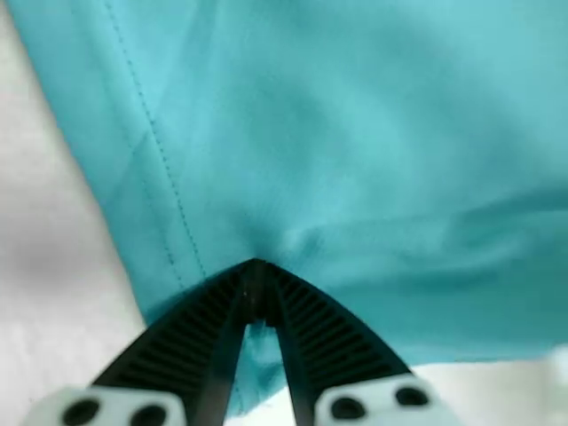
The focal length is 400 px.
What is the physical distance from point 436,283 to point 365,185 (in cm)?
4.2

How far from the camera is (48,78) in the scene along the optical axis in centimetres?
9.5

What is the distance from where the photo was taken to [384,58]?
110 millimetres

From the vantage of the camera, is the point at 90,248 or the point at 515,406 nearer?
the point at 90,248

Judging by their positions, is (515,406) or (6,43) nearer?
(6,43)

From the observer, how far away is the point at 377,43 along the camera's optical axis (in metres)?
0.109

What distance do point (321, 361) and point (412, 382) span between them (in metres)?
0.019

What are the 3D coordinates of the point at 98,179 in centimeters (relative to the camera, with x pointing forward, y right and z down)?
(10.4, -4.8, -0.9)

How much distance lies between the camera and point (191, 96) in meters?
0.107

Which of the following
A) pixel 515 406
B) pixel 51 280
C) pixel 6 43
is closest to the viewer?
pixel 6 43

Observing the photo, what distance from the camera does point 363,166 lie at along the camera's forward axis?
0.118 meters

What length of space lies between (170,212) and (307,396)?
61 millimetres

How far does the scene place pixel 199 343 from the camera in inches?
3.62

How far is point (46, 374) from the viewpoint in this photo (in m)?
0.125

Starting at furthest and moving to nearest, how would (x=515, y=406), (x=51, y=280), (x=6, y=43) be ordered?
1. (x=515, y=406)
2. (x=51, y=280)
3. (x=6, y=43)

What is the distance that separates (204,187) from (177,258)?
2.2 centimetres

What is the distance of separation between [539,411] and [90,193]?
156 mm

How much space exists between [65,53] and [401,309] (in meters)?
0.120

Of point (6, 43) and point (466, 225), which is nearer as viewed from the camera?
point (6, 43)

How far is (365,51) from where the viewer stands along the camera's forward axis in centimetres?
10.9

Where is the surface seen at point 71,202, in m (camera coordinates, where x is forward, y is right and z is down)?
(0.104, -0.055, -0.003)

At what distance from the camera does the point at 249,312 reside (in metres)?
0.115

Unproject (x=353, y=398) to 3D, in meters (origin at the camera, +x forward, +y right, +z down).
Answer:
(0.075, 0.013, 0.035)
